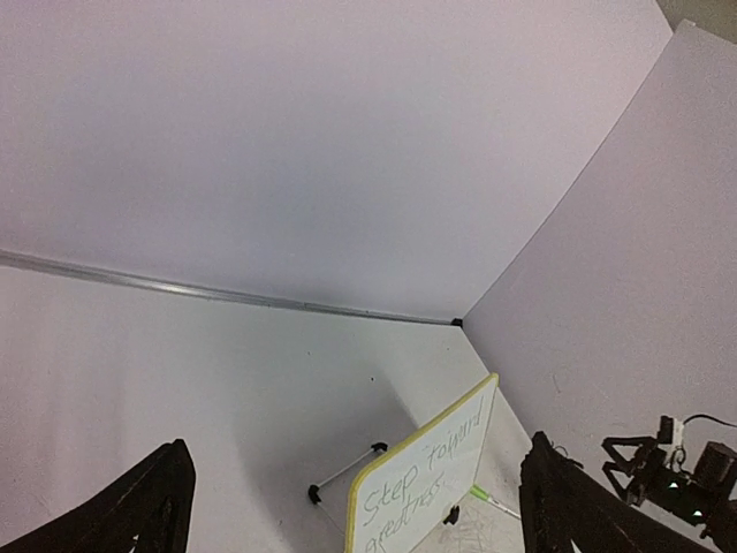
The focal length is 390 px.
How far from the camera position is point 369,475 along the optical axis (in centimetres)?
29.3

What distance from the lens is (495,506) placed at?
56.2cm

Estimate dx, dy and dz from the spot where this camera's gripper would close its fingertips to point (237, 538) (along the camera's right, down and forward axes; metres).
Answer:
(-0.135, 0.247, 0.258)

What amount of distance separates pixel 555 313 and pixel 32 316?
98.5cm

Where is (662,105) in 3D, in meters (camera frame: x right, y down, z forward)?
(0.678, -0.365, 0.639)

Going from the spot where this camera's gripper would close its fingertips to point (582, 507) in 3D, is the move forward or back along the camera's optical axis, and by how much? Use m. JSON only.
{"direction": "back", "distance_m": 0.031}

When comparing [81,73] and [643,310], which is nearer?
[81,73]

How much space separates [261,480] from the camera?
0.43 meters

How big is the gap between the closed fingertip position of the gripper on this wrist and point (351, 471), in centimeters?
47.0

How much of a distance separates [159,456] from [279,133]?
1.674ft

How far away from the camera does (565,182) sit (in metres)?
0.81

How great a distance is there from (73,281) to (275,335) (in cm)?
34.5

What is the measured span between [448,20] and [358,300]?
56.1cm

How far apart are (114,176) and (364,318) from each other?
1.779 ft

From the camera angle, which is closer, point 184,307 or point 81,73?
point 81,73

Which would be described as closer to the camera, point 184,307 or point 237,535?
point 237,535

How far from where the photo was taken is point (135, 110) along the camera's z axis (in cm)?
42.8

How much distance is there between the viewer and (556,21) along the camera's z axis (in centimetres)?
52.5

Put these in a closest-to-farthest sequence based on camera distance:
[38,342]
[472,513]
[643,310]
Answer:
[38,342] → [472,513] → [643,310]

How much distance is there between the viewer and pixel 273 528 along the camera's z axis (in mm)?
382

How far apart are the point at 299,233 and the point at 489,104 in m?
0.40

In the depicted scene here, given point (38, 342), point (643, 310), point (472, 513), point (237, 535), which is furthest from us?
point (643, 310)

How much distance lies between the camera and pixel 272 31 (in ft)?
1.41

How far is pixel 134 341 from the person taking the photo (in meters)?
0.48

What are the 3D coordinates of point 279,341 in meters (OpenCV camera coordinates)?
(-0.131, 0.119, 0.634)

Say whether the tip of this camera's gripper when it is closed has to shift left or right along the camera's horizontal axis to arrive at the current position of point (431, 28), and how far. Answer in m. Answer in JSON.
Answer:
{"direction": "right", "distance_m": 0.104}

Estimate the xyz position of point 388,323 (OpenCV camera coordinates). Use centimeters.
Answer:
(6.4, 11.5, 83.7)
